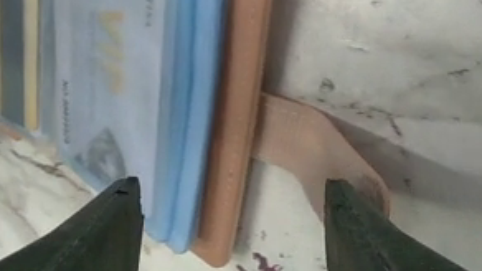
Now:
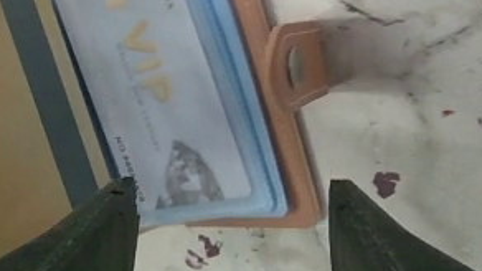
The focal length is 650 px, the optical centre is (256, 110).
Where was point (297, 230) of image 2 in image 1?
out of view
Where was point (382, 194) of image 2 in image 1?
out of view
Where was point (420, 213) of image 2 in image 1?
out of view
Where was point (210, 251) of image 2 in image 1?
out of view
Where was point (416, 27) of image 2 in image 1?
out of view
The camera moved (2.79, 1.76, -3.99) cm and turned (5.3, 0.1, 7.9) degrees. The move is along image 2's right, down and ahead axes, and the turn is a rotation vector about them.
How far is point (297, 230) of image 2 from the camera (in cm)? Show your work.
Match in image 1: out of view, so can't triangulate
Depth by eye ≈ 21.6 cm
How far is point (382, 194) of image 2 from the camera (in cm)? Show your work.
Match in image 1: out of view, so can't triangulate
Depth by eye ≈ 19.4 cm
